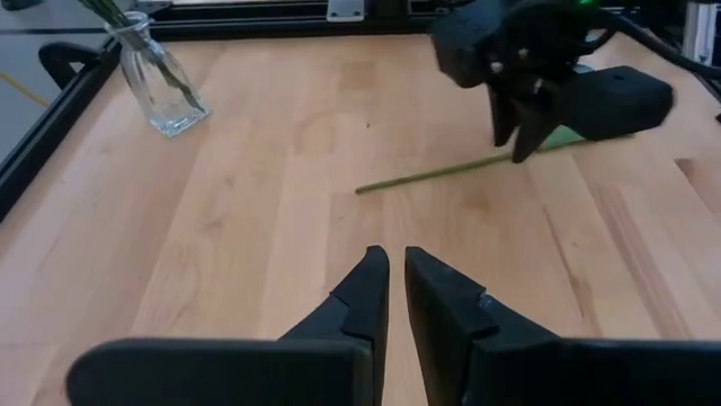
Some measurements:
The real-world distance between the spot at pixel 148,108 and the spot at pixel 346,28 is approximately 277 mm.
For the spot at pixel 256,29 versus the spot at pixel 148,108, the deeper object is the spot at pixel 256,29.
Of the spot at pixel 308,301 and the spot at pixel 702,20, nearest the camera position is the spot at pixel 308,301.
